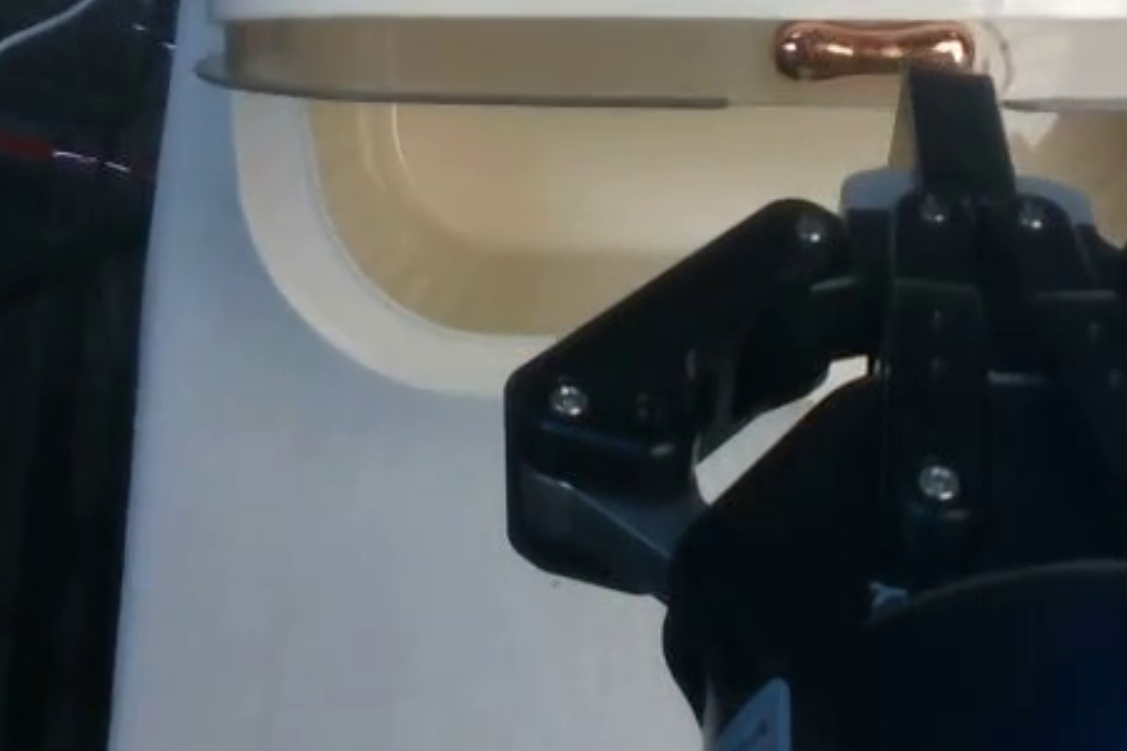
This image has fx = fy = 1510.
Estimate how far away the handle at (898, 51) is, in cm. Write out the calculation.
Actual size: about 4.4 cm
Edge pixels: (774, 51), (976, 51)
Apparent size = 976 - 774 = 202 px
Depth = focal length * actual size / apparent size = 1510 * 4.4 / 202 = 32.9 cm
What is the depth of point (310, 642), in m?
0.652
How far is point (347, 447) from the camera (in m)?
0.629
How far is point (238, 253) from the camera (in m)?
0.608
